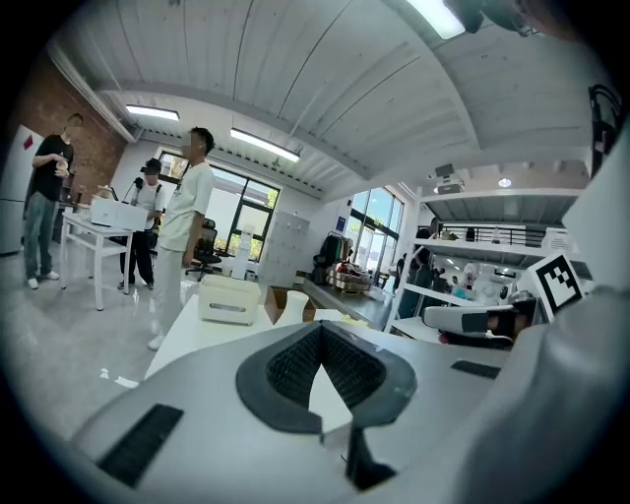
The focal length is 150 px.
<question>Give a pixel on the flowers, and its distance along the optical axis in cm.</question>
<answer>Not in this picture.</answer>
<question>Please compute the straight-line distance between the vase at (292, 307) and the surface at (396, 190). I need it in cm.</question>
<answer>712 cm.</answer>
